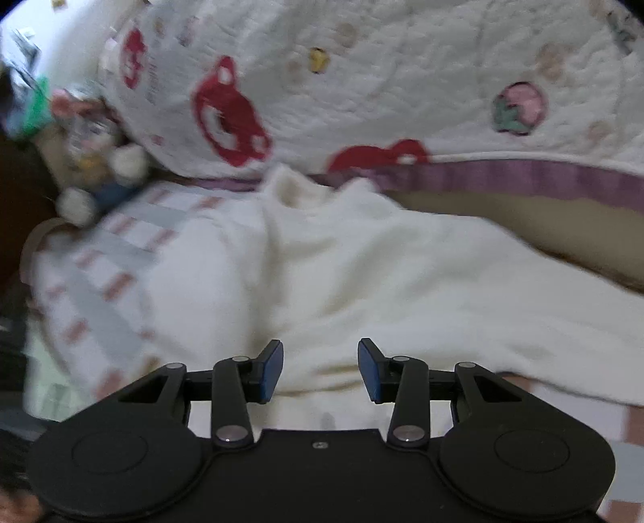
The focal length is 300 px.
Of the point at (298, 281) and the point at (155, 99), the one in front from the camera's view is the point at (298, 281).
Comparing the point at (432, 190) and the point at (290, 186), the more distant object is the point at (290, 186).
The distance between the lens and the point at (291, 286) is 0.360 m.
